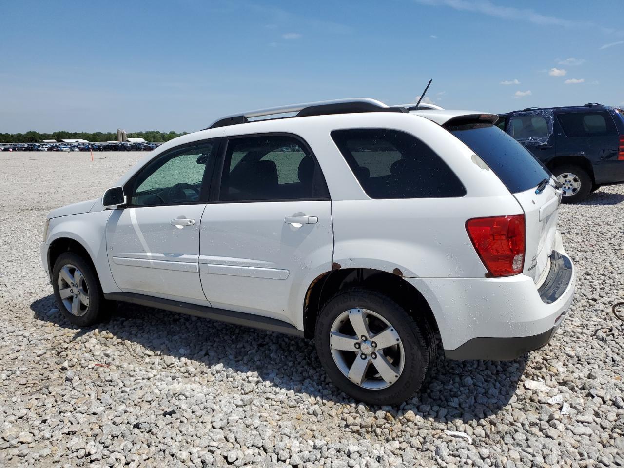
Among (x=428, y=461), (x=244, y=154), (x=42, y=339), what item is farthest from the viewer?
(x=42, y=339)

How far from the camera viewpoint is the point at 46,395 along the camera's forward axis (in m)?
3.52

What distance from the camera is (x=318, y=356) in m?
3.46

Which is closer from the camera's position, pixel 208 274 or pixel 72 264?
pixel 208 274

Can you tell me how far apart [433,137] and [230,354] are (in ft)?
7.92

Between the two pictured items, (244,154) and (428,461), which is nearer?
(428,461)

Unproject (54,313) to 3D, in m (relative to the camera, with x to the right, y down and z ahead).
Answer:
(-2.77, 0.86, 5.16)

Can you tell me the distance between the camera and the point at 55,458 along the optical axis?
9.25 ft

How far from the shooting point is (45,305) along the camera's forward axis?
545 cm

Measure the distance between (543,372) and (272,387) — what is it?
196 centimetres

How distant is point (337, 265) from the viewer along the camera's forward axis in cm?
300

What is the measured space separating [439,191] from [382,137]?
532mm

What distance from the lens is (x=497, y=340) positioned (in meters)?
2.70

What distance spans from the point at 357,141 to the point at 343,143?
9 centimetres

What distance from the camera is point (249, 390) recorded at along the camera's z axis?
3441 millimetres

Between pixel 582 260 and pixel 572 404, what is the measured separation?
3671 mm

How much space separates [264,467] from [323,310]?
39.0 inches

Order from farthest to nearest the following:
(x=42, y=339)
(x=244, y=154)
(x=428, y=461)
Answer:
(x=42, y=339) → (x=244, y=154) → (x=428, y=461)

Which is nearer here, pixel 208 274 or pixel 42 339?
pixel 208 274

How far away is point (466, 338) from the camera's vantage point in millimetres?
2748

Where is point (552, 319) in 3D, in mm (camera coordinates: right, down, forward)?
(1389, 491, 2771)

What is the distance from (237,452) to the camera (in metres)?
2.76

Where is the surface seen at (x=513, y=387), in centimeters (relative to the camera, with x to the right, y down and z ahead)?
(139, 106, 331)
